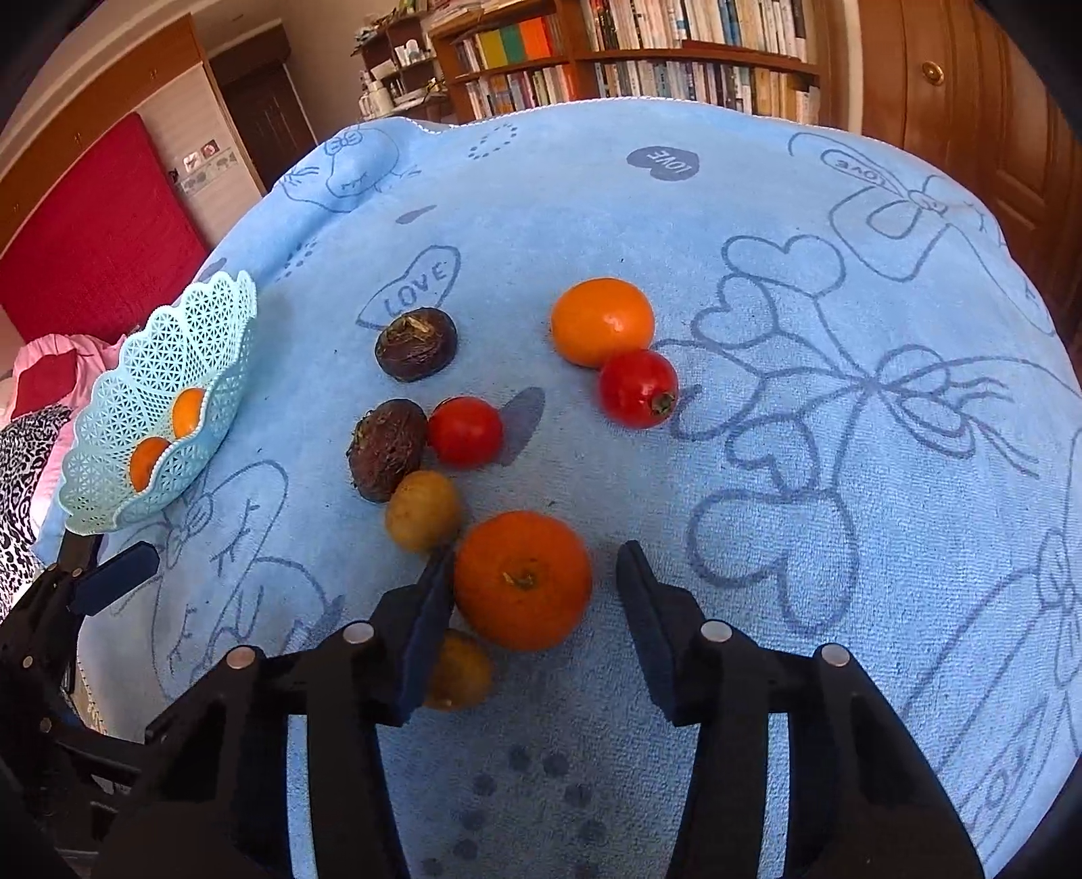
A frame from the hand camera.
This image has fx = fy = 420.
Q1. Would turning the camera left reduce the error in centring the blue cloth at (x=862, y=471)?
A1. no

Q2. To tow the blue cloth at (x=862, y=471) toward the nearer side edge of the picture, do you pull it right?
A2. yes

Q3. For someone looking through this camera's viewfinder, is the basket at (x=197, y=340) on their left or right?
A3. left

